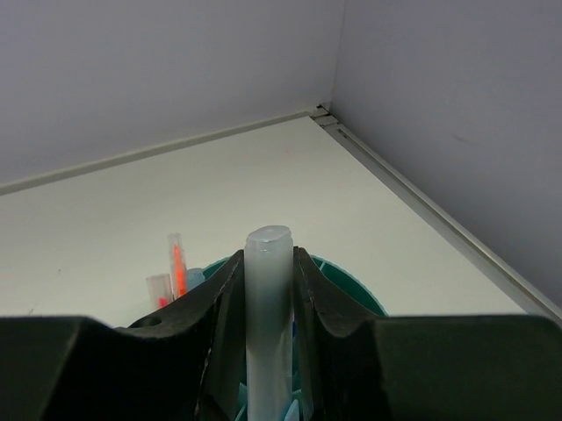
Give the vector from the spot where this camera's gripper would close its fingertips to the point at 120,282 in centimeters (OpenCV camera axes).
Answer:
(-15.0, 4.8, 18.0)

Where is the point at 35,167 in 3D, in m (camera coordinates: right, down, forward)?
(-0.321, -0.059, 0.445)

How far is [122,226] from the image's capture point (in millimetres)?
380

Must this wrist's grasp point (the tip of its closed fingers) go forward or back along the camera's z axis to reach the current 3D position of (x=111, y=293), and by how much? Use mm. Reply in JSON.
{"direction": "forward", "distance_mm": 171}

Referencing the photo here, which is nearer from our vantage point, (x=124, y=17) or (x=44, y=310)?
(x=44, y=310)

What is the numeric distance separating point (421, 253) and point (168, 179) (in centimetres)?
31.4

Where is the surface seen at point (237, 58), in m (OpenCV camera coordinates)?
(-0.064, -0.218, 0.486)

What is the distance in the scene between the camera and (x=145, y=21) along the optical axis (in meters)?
0.401

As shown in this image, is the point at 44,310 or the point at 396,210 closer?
the point at 44,310

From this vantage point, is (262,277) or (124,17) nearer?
(262,277)

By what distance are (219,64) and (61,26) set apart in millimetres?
187

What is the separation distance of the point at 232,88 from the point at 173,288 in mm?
381

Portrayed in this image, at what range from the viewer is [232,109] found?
1.756 ft

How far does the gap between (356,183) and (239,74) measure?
235mm

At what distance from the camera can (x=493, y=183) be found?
387mm

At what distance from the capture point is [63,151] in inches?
17.70

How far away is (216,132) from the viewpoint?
0.541 m

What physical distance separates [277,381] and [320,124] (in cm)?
48.5

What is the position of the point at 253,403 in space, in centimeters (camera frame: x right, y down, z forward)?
(-1.2, 7.6, 13.9)

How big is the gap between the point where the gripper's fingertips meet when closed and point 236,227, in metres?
0.241

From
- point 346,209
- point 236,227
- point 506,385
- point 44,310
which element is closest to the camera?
point 506,385

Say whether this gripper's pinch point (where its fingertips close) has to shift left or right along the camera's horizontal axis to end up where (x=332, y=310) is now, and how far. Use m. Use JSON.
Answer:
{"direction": "right", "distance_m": 0.017}

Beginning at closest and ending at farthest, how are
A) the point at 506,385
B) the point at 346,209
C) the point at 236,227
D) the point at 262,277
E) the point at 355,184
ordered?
the point at 506,385
the point at 262,277
the point at 236,227
the point at 346,209
the point at 355,184

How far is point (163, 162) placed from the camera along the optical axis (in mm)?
463

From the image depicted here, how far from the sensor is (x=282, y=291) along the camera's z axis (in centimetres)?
12.8

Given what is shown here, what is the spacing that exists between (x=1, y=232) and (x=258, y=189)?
283mm

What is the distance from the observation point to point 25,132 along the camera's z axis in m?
0.414
